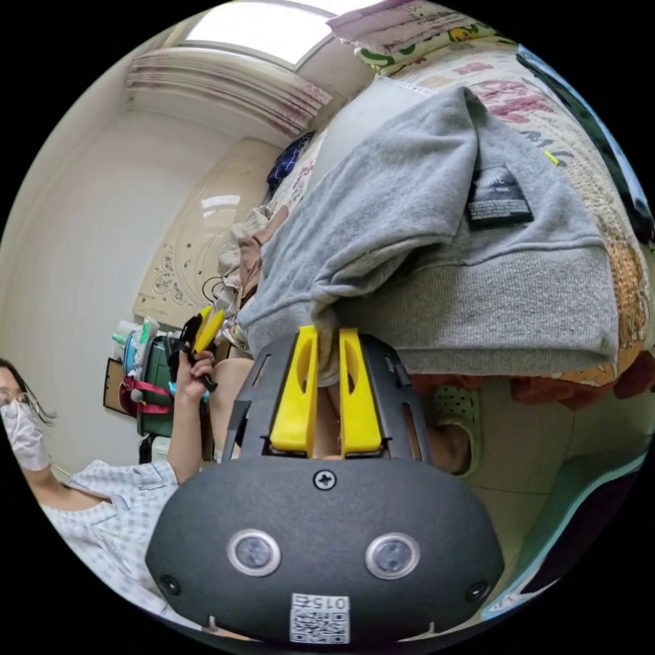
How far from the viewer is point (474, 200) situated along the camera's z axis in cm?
11.1

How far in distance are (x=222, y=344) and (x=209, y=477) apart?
0.882 metres

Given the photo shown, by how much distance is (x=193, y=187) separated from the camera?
113.0 cm

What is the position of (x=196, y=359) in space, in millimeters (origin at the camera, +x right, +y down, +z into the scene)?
(-290, 58, 379)

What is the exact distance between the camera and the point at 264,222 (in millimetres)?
930

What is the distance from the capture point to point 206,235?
1.160 metres

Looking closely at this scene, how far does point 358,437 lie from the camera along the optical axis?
6.2 centimetres

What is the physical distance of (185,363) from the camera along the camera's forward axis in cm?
36.6

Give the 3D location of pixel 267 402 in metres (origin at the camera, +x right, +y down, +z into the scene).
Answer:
(-0.023, 0.027, 0.073)

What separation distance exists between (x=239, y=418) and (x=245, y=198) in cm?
182.7

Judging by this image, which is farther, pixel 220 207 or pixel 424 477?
pixel 220 207

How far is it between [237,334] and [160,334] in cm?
66.5

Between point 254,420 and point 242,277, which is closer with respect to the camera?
point 254,420

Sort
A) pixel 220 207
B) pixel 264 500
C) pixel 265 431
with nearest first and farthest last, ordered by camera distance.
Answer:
pixel 264 500
pixel 265 431
pixel 220 207

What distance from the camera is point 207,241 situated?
1162 millimetres

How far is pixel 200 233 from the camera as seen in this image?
1.140 meters

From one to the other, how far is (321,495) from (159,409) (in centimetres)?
115.7

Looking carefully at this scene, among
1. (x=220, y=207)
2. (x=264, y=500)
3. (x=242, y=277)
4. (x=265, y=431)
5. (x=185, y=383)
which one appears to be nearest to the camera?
(x=264, y=500)

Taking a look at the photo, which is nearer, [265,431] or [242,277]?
[265,431]

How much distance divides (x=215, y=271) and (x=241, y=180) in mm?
948

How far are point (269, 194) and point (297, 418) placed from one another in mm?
1900

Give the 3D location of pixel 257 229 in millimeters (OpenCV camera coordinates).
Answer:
(-364, -565, 920)

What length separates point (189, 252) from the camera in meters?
1.101
